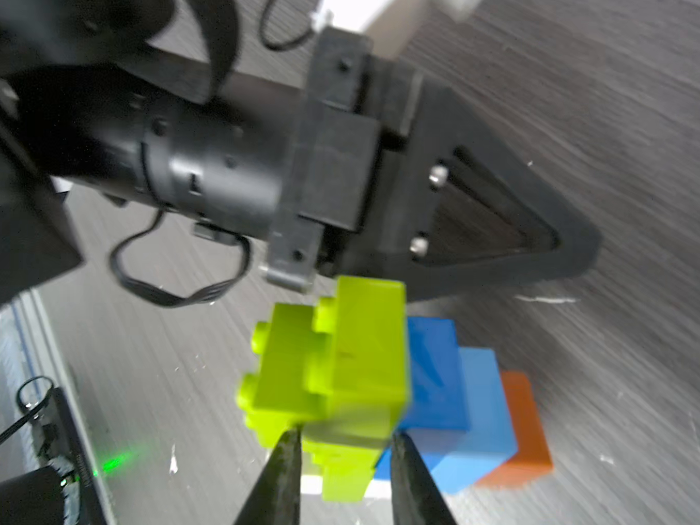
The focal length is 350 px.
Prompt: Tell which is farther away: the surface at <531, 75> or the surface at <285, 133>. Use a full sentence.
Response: Of the surface at <531, 75> and the surface at <285, 133>, the more remote from the camera is the surface at <531, 75>.

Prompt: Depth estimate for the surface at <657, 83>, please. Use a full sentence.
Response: The photo places the surface at <657, 83> at a depth of 129 mm.

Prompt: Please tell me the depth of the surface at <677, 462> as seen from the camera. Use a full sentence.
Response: In camera coordinates, the surface at <677, 462> has a depth of 124 mm.

